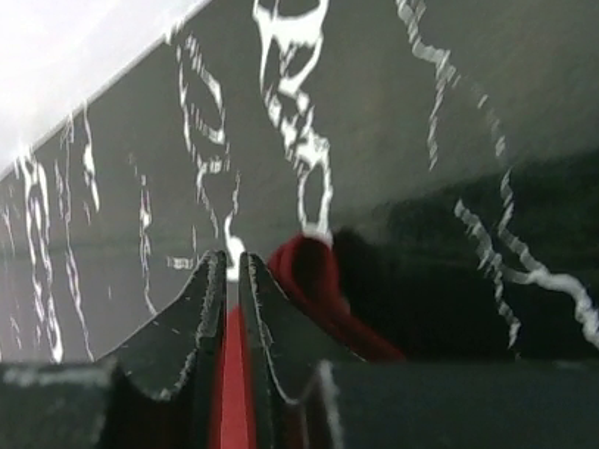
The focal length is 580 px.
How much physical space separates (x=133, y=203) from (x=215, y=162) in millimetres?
57

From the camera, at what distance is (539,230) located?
98 mm

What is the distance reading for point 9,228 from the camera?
0.34 m

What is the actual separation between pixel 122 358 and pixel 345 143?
0.224ft

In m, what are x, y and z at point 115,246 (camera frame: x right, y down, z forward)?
(-0.072, 0.009, 0.221)

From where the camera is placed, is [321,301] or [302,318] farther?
[321,301]

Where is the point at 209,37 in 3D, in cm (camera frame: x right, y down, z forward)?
(-2.6, -5.4, 16.1)

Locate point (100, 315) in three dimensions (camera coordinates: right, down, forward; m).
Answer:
(-0.084, 0.039, 0.239)

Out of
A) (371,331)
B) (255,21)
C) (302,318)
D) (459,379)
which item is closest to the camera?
(459,379)

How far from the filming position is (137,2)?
0.506ft

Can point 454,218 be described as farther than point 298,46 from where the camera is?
No

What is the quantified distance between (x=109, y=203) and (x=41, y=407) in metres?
0.20

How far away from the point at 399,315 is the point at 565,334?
0.108 feet

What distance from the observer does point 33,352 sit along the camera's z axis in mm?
316

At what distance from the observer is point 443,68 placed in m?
0.11

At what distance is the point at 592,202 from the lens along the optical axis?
0.09 metres

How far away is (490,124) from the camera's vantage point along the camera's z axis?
102 millimetres

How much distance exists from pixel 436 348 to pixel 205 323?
0.05 m

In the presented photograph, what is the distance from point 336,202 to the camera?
0.430ft

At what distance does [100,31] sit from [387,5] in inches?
3.75

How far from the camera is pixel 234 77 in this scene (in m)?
0.15

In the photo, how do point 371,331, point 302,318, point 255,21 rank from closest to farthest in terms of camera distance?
point 302,318
point 371,331
point 255,21

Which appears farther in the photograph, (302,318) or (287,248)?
(287,248)
